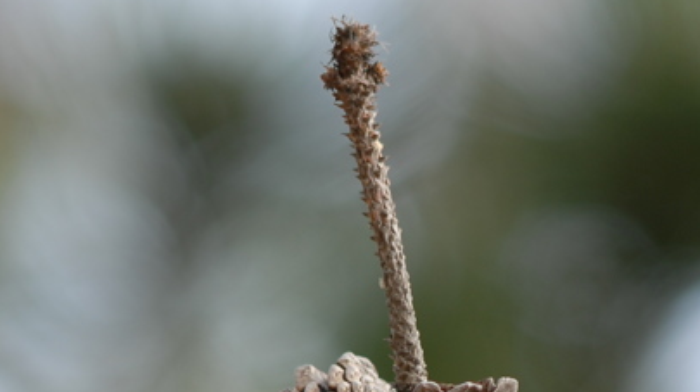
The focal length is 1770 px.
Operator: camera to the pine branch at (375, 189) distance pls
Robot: 38.7 cm
